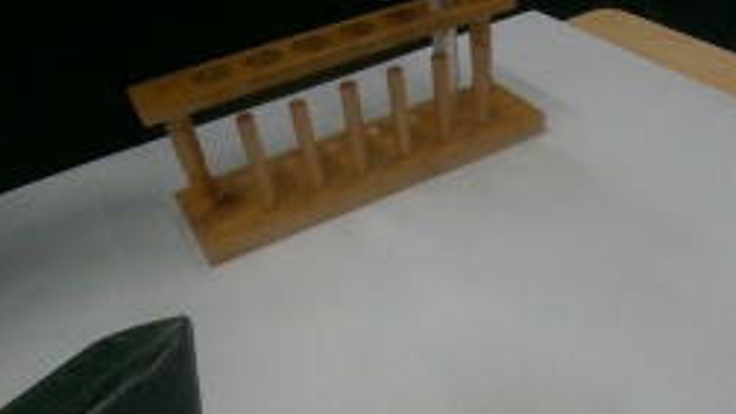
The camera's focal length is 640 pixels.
Q1. Planning a pinch grasp on the wooden rack at (250, 207): how wide is it in metres? No need to be exact.
A1. 0.10

Q2. how long the wooden rack at (250, 207) is in metres? No need to be exact.
A2. 0.20

